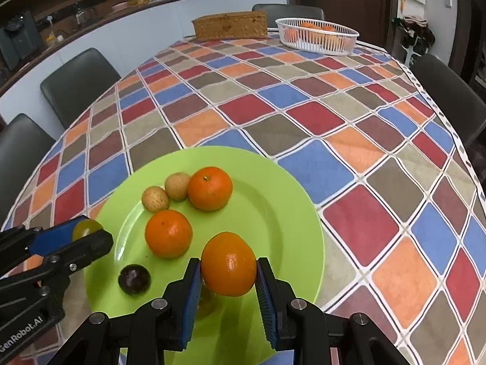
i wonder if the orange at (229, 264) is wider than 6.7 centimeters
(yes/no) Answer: no
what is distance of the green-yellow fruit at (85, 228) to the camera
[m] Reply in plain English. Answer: The z-distance from the camera to the green-yellow fruit at (85, 228) is 0.131 meters.
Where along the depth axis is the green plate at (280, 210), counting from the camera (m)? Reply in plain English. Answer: From the viewpoint of this photo, the green plate at (280, 210) is 0.183 meters away.
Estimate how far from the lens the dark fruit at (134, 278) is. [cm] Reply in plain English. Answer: The depth of the dark fruit at (134, 278) is 15.4 centimeters.
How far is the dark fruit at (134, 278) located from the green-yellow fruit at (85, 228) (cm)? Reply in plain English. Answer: In the real scene, the dark fruit at (134, 278) and the green-yellow fruit at (85, 228) are separated by 5.6 centimeters, point to point.
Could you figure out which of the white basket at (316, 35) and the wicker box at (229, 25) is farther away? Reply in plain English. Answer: Of the white basket at (316, 35) and the wicker box at (229, 25), the more distant from the viewpoint is the wicker box.
